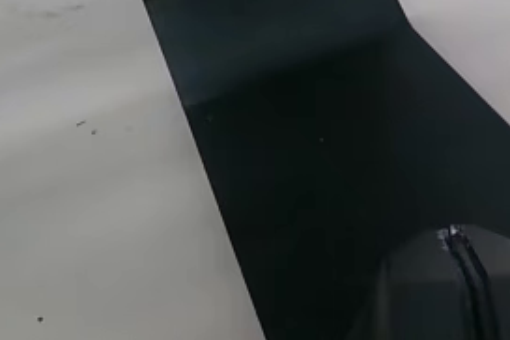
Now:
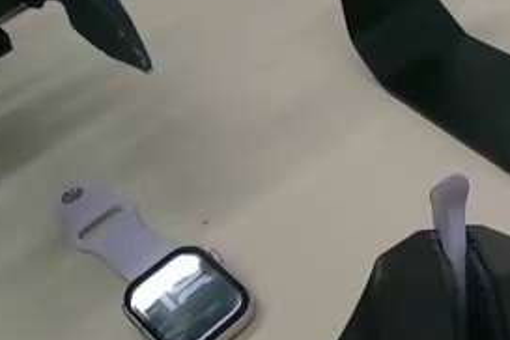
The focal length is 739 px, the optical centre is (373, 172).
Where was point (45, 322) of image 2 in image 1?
out of view
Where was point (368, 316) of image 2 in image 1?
on the gripper
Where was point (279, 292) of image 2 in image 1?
out of view
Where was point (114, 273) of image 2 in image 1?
out of view
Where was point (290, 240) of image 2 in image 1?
out of view
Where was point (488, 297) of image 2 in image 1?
on the gripper
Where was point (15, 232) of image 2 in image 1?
out of view
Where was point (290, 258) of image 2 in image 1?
out of view
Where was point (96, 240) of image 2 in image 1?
out of view
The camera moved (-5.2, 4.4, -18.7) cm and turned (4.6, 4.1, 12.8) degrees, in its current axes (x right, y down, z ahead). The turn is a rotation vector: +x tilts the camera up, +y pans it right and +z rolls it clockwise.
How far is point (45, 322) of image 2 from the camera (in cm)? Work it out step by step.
In image 1: out of view, so can't triangulate
Estimated depth ≈ 26.1 cm
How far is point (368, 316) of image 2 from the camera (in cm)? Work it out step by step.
In image 1: it moves with the camera, so can't triangulate
Estimated depth ≈ 7.4 cm
